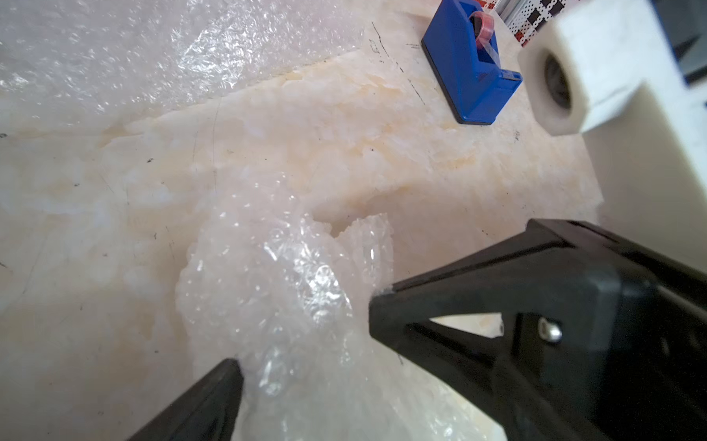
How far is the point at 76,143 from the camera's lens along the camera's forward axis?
184 mm

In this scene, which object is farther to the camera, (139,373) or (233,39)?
(233,39)

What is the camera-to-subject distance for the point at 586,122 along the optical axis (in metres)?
0.071

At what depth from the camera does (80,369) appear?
5.53 inches

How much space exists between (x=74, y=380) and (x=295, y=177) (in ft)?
0.548

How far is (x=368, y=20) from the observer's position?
370mm

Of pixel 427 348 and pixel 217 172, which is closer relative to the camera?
pixel 427 348

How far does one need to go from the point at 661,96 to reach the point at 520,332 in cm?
7.3

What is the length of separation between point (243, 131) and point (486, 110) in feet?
0.941

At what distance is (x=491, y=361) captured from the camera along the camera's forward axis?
0.330ft

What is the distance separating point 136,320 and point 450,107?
371 millimetres

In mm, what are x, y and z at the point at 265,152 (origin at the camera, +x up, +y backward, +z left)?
(53, -226, 73)

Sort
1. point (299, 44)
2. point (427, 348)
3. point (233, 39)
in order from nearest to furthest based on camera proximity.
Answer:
point (427, 348)
point (233, 39)
point (299, 44)

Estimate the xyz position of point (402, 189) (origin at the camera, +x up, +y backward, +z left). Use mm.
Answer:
(28, -259, -49)

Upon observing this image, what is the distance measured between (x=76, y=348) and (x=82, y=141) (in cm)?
12.5

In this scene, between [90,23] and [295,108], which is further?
[295,108]

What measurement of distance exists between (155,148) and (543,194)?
1.371 feet

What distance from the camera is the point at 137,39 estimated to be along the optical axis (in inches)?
6.82

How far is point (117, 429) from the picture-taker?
5.34 inches

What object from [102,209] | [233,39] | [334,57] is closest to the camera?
[102,209]

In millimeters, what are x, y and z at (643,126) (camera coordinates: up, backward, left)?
(24, -69, -80)

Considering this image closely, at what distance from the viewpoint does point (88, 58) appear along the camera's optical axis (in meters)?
0.157

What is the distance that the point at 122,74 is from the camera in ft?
0.542
